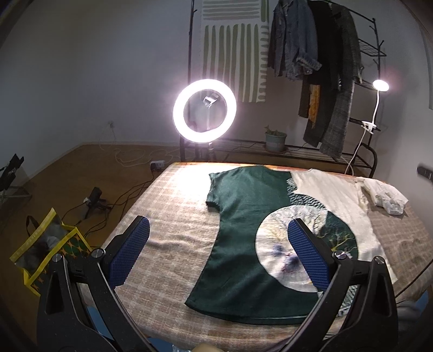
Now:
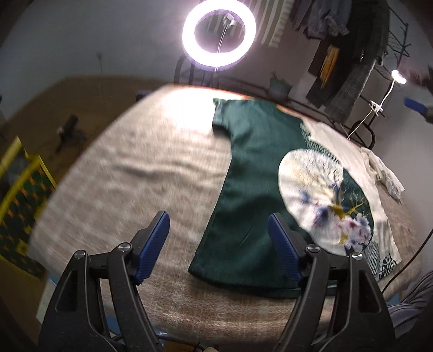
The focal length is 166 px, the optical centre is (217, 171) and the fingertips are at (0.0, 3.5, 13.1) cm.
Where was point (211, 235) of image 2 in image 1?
[200, 283]
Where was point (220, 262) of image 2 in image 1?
[205, 299]
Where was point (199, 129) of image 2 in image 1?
[197, 206]
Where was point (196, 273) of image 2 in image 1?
[189, 305]
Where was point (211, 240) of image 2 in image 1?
[200, 286]
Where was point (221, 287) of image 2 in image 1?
[206, 314]
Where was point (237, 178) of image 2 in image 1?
[222, 245]
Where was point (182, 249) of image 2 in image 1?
[183, 292]
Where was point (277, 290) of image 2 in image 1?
[244, 318]
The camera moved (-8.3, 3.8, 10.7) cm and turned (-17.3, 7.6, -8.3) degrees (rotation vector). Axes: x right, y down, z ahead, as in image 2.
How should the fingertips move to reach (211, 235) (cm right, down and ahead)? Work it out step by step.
In image 1: (200, 283)
Lens distortion: too large to triangulate
Depth by eye ~ 18.7 cm
Right of the camera ~ -0.7 cm
Down from the camera ~ 7.7 cm
Offset = (right, down, depth) - fingertips = (-0.7, 7.7, 18.7) - (0.0, 3.5, 13.1) = (-0.7, 4.2, 5.6) cm
Would closing now pinch that exact spot? no
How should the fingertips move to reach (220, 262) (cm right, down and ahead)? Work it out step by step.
In image 1: (205, 299)
Lens distortion: too large to triangulate
Depth by eye ~ 16.3 cm
Right of the camera ~ 0.3 cm
Down from the camera ~ 10.1 cm
Offset = (right, down, depth) - fingertips = (0.3, 10.1, 16.3) - (0.0, 3.5, 13.1) = (0.3, 6.6, 3.2) cm
Would closing now pinch that exact spot? no
